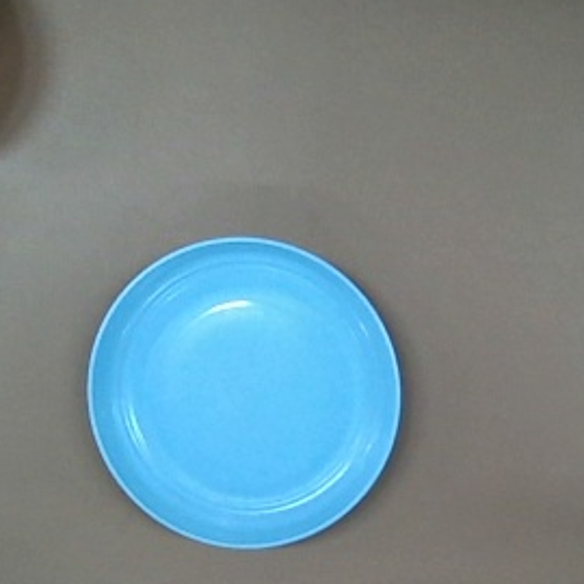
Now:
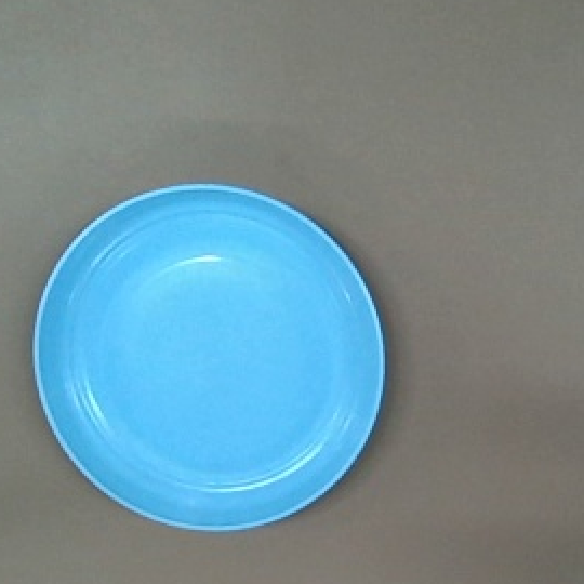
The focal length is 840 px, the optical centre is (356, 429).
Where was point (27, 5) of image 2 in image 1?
[97, 84]
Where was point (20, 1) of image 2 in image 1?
[91, 80]
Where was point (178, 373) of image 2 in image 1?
[215, 404]
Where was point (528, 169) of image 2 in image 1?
[530, 230]
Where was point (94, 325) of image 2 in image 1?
[141, 360]
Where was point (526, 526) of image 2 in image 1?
[528, 552]
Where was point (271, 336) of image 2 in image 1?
[299, 373]
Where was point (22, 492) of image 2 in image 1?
[68, 511]
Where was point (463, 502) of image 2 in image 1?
[471, 528]
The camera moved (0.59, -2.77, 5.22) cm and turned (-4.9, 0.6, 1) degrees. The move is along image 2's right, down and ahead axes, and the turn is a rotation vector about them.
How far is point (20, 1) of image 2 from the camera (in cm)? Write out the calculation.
Same point in image 1: (91, 80)
Lens distortion: too large to triangulate
Estimated depth: about 45.1 cm
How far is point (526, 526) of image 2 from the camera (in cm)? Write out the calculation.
Same point in image 1: (528, 552)
Lens distortion: small
With the camera's turn undone = (528, 552) rotated by (4.9, -0.6, -1) degrees = (519, 476)
Shift in y = 476 - 526 = -50 px
Pixels from centre = 476 - 429 = 47 px
Depth = (focal length * move down - pixels from centre * move ahead) / shift = (840 * (-2.77) - 47 * 5.22) / (-50) = (-2326.8 - 245.34) / (-50) = -2572.14 / (-50) = 51.4 cm
